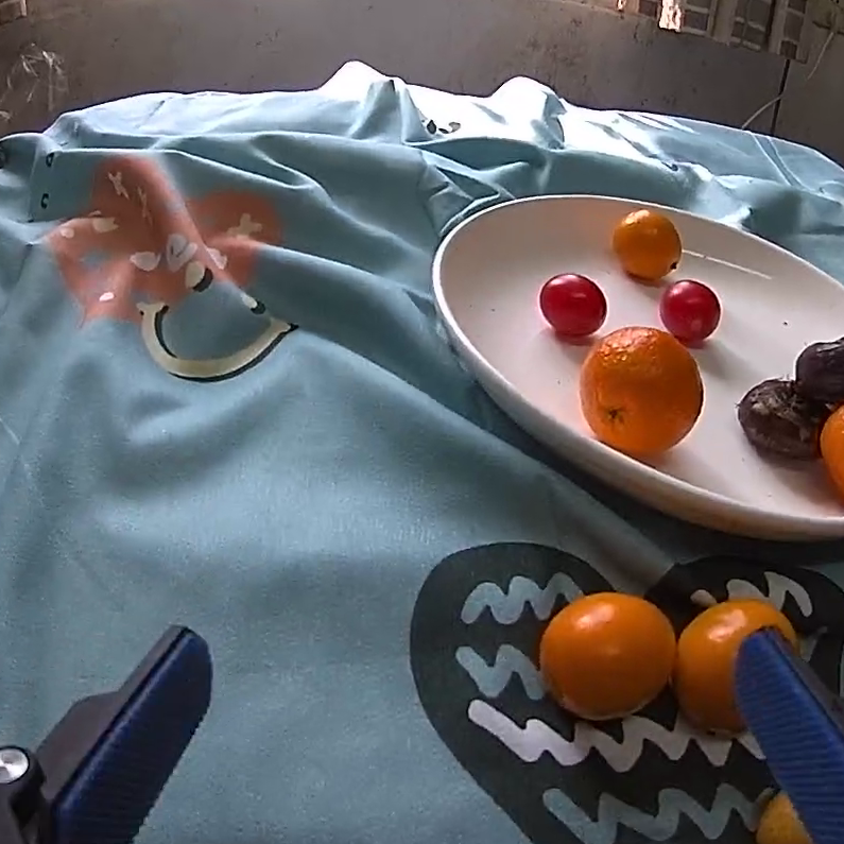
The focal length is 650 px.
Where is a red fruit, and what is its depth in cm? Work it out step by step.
Position in the image: (573, 305)
Opposite edges: (539, 305), (606, 305)
Size in the image = 606 - 539 = 67 px
Physical size: about 3.0 cm
Depth = focal length * physical size / size in the image = 650 * 3.0 / 67 = 29.1 cm
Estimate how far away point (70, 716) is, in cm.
7.7
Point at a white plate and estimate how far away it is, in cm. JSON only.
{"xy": [497, 257], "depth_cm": 31.5}
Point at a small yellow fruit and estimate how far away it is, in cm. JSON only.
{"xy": [779, 837], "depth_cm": 13.2}
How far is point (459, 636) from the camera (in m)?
0.181
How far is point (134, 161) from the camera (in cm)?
29.0
